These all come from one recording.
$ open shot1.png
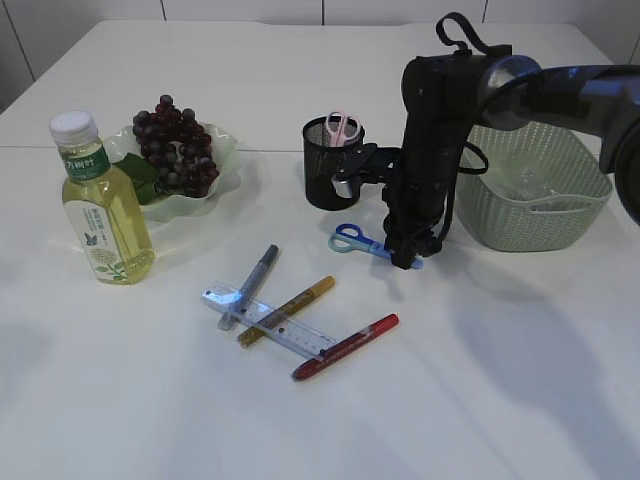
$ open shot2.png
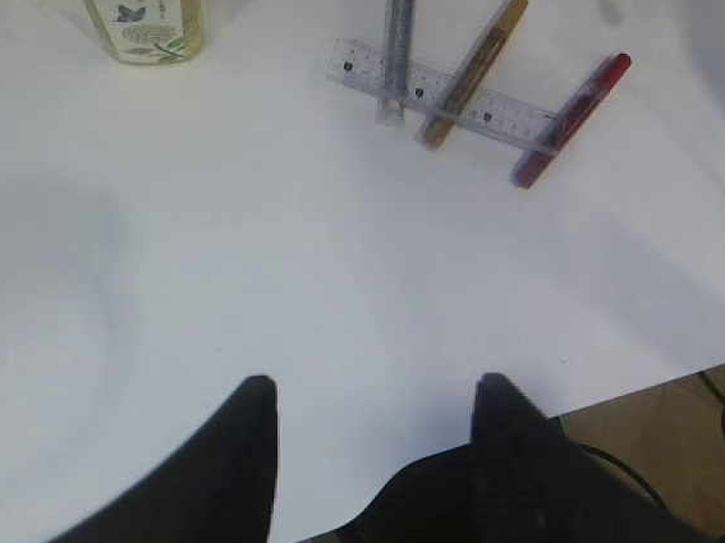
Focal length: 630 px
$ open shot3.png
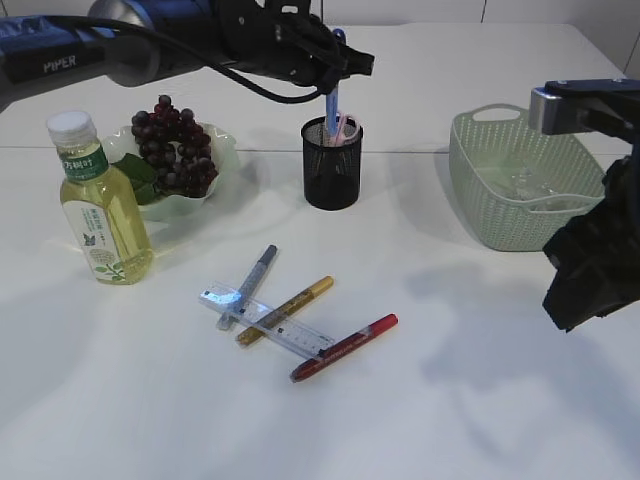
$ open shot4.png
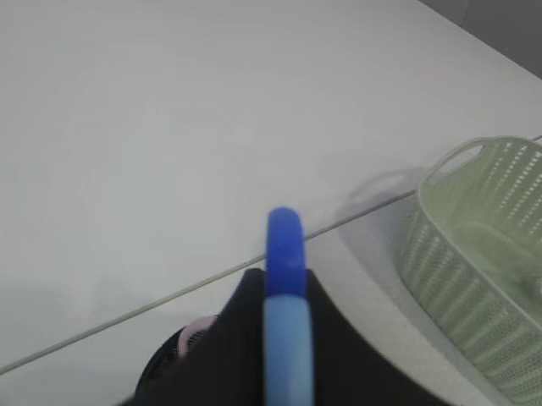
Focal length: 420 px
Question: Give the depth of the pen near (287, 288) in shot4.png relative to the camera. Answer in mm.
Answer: 87 mm

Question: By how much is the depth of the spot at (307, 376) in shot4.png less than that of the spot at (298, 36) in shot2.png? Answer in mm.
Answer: 341 mm

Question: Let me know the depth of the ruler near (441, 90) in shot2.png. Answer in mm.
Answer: 421 mm

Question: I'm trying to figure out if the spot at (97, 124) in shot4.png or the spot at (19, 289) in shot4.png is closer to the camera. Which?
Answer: The spot at (19, 289) in shot4.png

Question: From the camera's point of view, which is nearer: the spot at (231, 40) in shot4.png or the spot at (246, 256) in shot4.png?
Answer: The spot at (246, 256) in shot4.png

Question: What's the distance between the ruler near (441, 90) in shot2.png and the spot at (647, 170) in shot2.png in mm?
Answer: 168 mm

